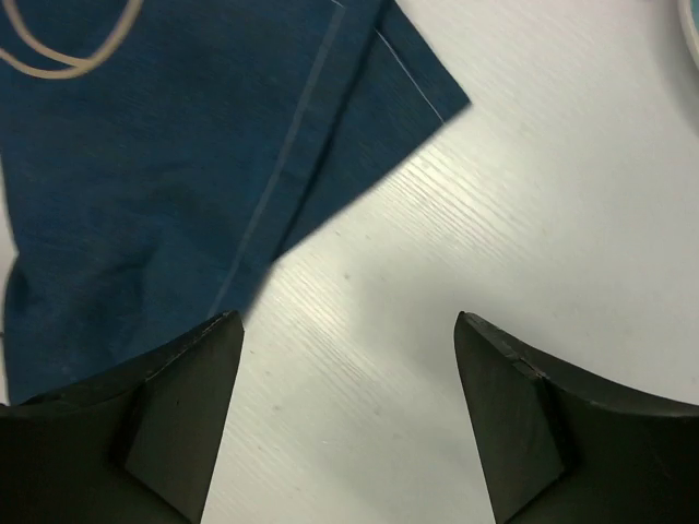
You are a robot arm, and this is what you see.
> Tell me the distance from the viewpoint to point <519, 497>. Answer in cm.
9.2
> Depth of point <51, 142> from the viewer (cm)?
28.1
> Depth reading at the placemat seen at <163, 164> (cm)?
26.5
> Say the depth of point <189, 62>. Answer in cm.
26.2
